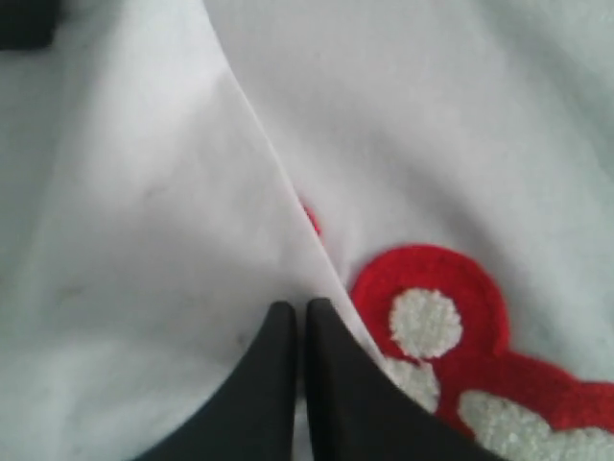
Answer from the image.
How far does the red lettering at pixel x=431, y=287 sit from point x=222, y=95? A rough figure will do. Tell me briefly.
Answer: Straight line: 8 cm.
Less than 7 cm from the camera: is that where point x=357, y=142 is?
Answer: no
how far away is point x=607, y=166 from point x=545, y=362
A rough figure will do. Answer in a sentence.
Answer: I'd say 6 cm.
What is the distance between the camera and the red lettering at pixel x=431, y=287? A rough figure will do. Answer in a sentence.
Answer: The red lettering at pixel x=431, y=287 sits about 13 cm away.
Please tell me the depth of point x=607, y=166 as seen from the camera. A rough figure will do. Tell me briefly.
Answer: Around 13 cm.
